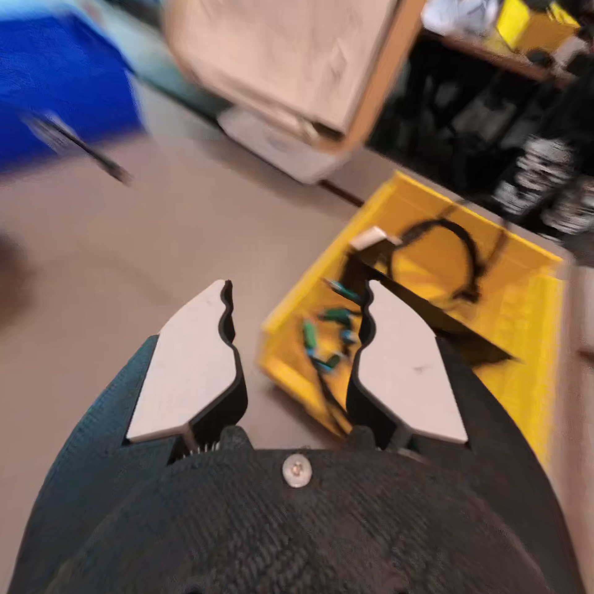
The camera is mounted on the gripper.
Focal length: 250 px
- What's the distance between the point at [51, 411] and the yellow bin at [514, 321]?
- 48.8 cm
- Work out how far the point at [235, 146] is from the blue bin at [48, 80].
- 25.5 cm
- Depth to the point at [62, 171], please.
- 38.1 cm
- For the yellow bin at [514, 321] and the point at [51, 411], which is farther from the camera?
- the yellow bin at [514, 321]
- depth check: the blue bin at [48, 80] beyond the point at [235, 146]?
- no
